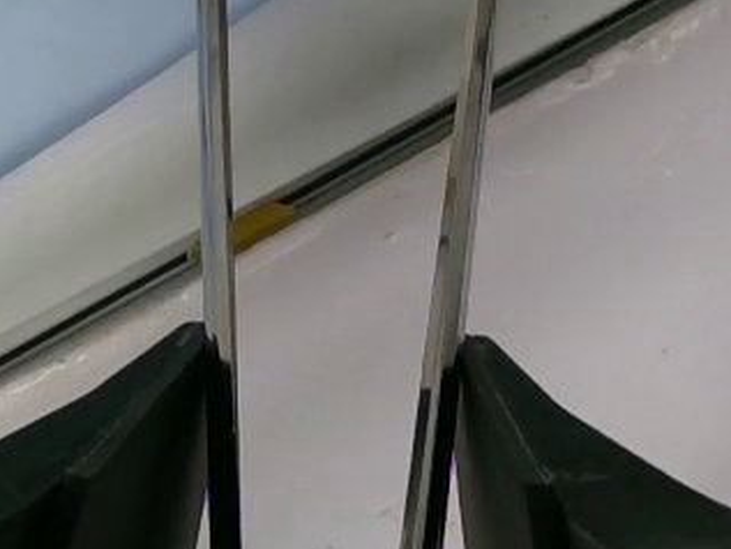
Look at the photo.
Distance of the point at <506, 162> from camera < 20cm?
no
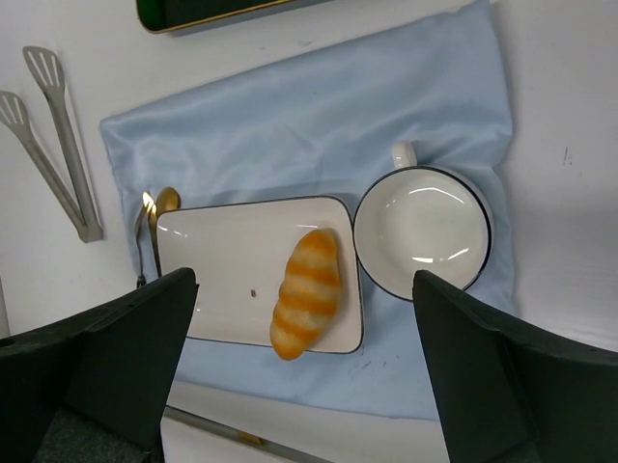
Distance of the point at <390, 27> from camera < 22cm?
no
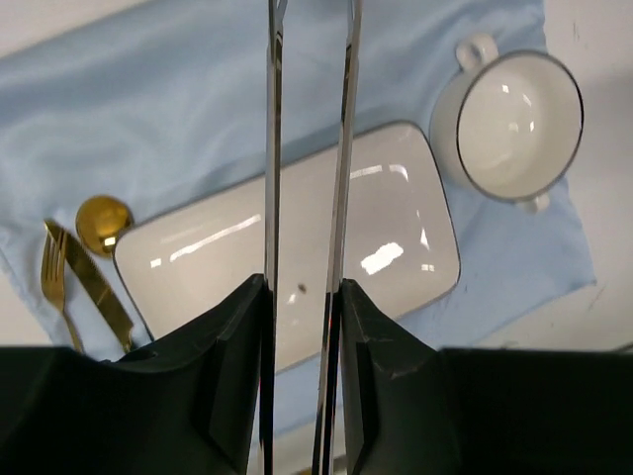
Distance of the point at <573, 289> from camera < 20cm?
no
